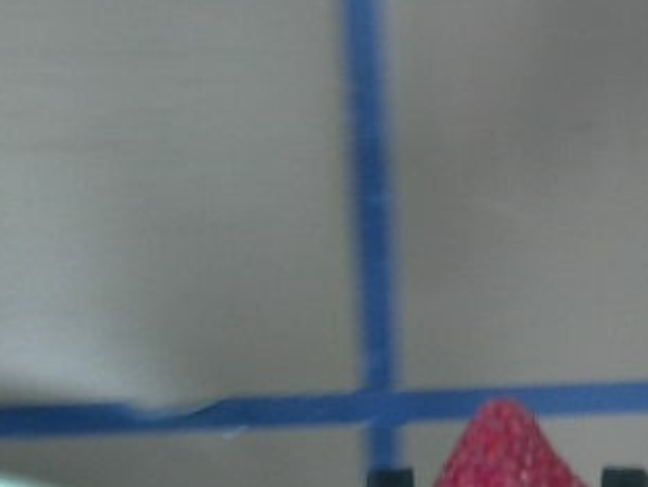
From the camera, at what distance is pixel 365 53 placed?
22.3 cm

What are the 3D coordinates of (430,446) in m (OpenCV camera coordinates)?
(0.027, 0.052, 0.247)

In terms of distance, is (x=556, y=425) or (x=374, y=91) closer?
(x=374, y=91)

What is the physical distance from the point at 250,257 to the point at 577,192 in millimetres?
79

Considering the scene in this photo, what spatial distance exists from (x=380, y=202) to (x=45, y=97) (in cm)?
7.7

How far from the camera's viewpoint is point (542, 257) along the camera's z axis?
235 millimetres

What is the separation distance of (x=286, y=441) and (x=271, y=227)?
55 millimetres

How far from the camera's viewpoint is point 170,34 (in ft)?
0.730

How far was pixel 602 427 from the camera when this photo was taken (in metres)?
0.246

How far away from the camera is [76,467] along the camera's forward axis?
246mm

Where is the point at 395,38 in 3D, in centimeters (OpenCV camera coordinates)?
(1.6, -4.6, 22.3)

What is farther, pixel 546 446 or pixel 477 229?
pixel 477 229

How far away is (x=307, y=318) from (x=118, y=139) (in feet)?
0.194

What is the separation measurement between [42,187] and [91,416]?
0.184 ft

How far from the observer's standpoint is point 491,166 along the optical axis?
0.753 ft

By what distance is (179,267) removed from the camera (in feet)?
0.769

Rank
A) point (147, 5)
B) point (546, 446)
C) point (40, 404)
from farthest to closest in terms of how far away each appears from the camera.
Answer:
1. point (40, 404)
2. point (147, 5)
3. point (546, 446)

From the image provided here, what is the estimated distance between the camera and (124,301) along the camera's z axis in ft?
0.775

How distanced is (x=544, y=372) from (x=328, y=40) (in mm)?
97

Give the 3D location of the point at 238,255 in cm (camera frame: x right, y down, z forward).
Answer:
(-2.0, 0.3, 23.4)

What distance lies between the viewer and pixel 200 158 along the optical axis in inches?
9.00

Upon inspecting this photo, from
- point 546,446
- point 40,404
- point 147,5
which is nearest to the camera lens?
point 546,446
